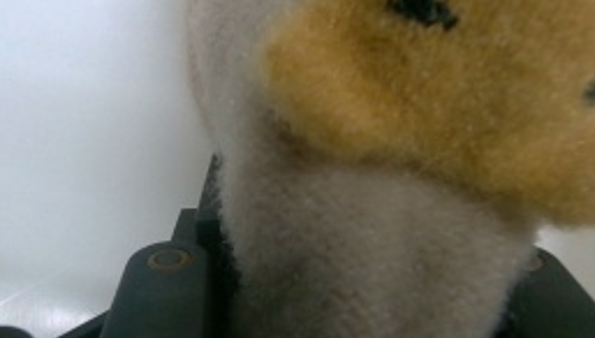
How far back from the lens is the point at <8, 218>? Tell me briefly. -> Somewhere near 118 mm.
Which of the point at <63, 149> or the point at <376, 170> is the shorter distance from the camera? Tell me briefly. -> Pretty sure it's the point at <376, 170>.
What is the distance between the camera and the point at <82, 244>? Tell me briefly. -> Close to 123 mm.
